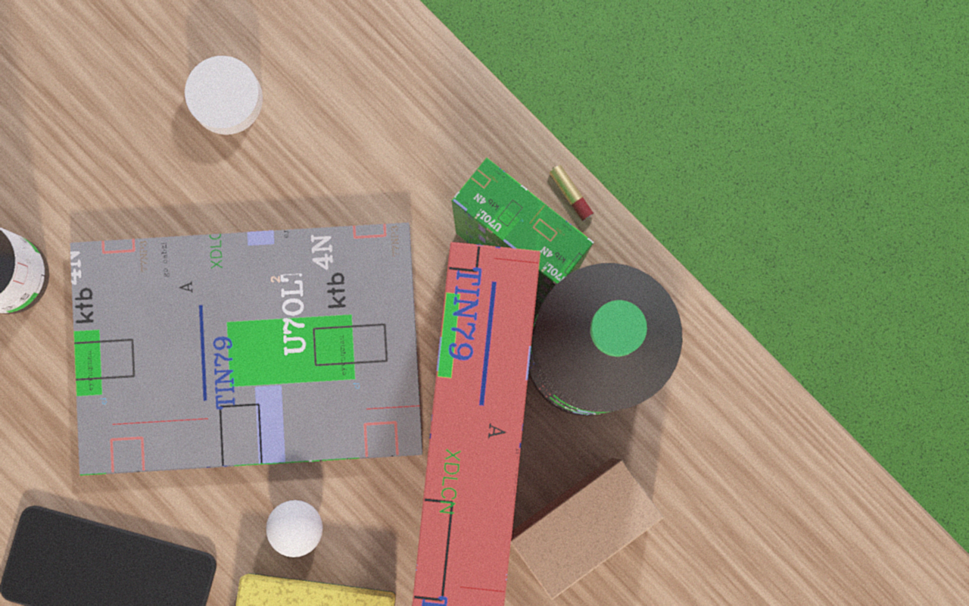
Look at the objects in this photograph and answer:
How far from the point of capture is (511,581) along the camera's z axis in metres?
1.228

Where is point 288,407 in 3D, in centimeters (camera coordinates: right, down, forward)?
(-14.1, 7.5, 122.5)

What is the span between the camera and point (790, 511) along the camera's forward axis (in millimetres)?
1232

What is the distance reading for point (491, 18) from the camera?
81.18 inches

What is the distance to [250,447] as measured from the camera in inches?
48.15

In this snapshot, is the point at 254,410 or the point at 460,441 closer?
the point at 460,441

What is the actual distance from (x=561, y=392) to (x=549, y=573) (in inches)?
7.19

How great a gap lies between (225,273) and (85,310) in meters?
0.105

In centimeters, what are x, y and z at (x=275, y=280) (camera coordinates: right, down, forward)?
(-15.2, -1.6, 123.3)

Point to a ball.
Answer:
[294, 528]

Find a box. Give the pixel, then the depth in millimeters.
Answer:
(584, 526), 1139 millimeters

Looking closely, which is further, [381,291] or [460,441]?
[381,291]

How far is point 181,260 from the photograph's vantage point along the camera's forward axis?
123.4 cm

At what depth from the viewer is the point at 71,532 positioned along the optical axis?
1.222 meters

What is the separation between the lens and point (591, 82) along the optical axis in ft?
6.744

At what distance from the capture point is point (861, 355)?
2.029 metres

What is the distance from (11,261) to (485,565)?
0.415 metres

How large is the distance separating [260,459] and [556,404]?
0.218m

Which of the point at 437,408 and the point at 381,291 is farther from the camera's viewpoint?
the point at 381,291
